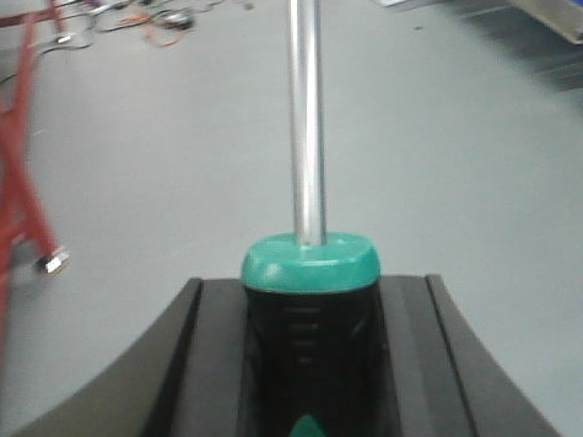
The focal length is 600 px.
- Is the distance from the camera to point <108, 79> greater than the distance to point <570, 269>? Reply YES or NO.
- YES
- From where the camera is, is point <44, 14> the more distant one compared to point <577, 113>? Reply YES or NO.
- YES
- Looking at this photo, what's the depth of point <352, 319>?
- Around 0.10 metres
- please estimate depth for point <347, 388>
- Around 0.11 metres
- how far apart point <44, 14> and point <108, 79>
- Around 0.51 metres
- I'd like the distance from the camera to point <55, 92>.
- Around 2.34 metres
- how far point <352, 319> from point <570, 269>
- Around 1.59 metres
